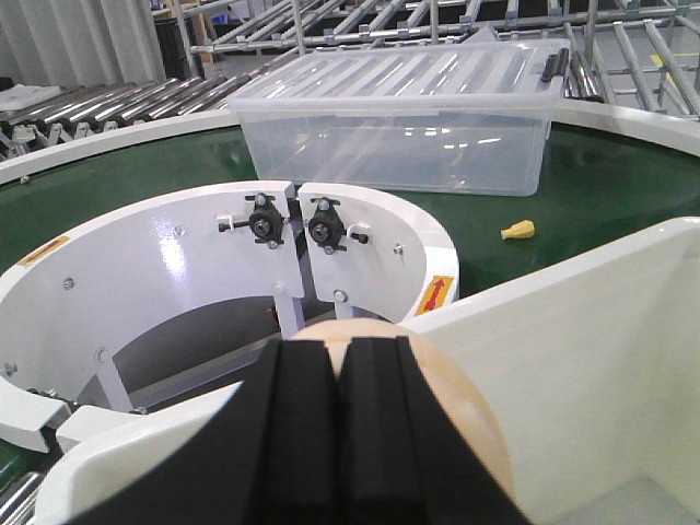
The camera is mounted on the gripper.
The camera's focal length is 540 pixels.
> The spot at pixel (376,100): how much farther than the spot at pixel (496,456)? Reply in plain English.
Something like 72.0 cm.
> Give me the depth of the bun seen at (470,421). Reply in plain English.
Depth: 16.2 cm.
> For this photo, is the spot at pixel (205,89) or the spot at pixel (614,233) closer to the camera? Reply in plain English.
It's the spot at pixel (614,233).
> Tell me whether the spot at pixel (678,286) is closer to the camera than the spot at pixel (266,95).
Yes
